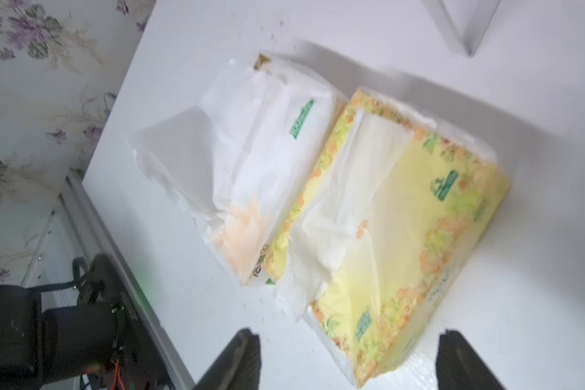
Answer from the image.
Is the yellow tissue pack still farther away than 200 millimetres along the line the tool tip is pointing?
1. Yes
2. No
2
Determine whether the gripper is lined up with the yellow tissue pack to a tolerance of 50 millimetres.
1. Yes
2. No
1
